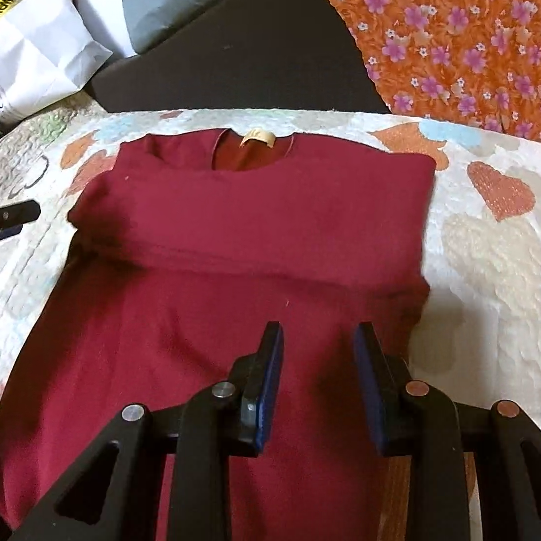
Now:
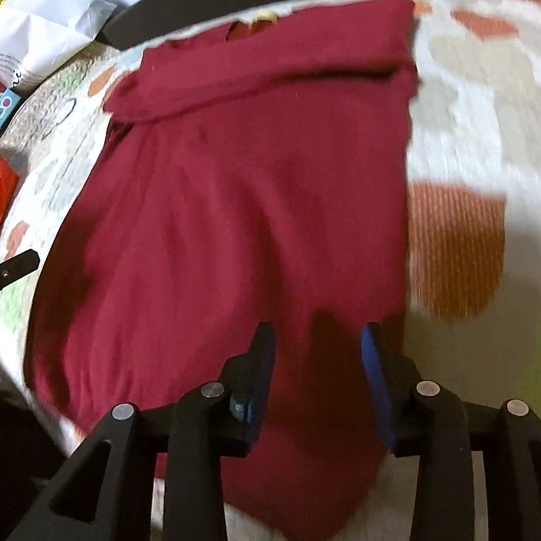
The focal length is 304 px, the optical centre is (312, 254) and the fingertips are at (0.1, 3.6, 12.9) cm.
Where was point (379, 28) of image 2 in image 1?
[390, 219]
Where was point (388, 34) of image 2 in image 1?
[400, 236]
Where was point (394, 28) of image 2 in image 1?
[408, 223]
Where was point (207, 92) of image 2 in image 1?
[183, 255]
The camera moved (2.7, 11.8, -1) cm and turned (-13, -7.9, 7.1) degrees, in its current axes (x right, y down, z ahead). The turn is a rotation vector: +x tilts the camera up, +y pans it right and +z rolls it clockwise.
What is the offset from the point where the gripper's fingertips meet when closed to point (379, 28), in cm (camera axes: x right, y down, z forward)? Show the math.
In image 1: (390, 219)
Lens distortion: too large to triangulate
Depth ~ 21.5 cm
Right of the camera ~ 6.0 cm
Down from the camera ~ -20.5 cm
From the fingertips = (right, down, depth) - fingertips = (6.0, -20.5, 21.5) - (0.1, 3.6, 12.9) = (5.9, -24.1, 8.6) cm
Between the fingers? no
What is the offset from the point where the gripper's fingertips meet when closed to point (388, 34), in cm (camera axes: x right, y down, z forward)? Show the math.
In image 1: (400, 236)
Lens distortion: too large to triangulate
Depth ~ 20.9 cm
Right of the camera ~ 6.6 cm
Down from the camera ~ -19.3 cm
From the fingertips = (right, down, depth) - fingertips = (6.6, -19.3, 20.9) - (0.1, 3.6, 12.9) = (6.5, -22.9, 8.0) cm
Between the fingers? no
